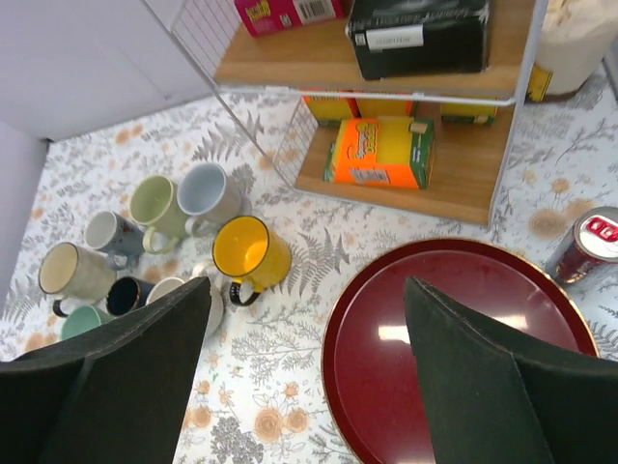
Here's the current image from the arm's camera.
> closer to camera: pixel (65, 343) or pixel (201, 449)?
Out of pixel (65, 343) and pixel (201, 449), closest to the camera is pixel (65, 343).
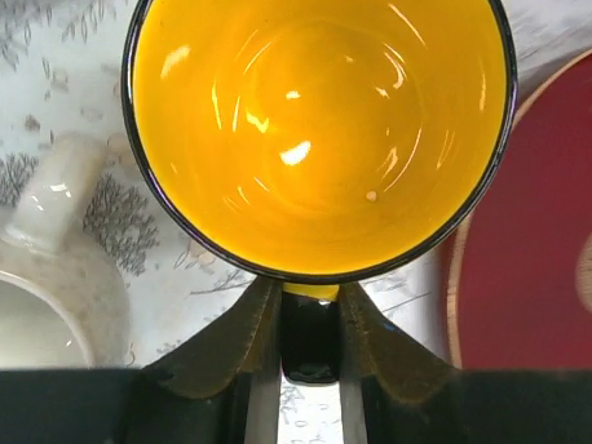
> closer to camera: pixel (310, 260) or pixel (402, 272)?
Out of pixel (310, 260) and pixel (402, 272), closest to the camera is pixel (310, 260).
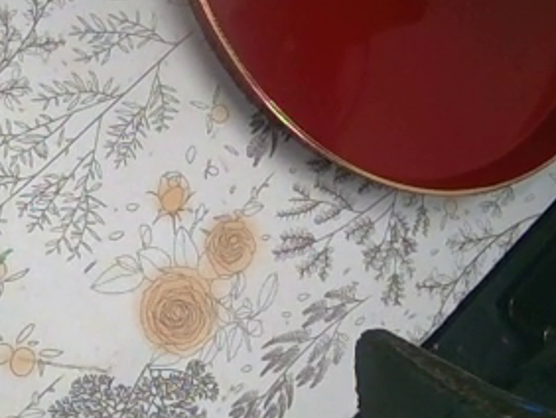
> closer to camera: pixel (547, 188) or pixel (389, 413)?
Out of pixel (547, 188) and pixel (389, 413), closest to the camera is pixel (389, 413).
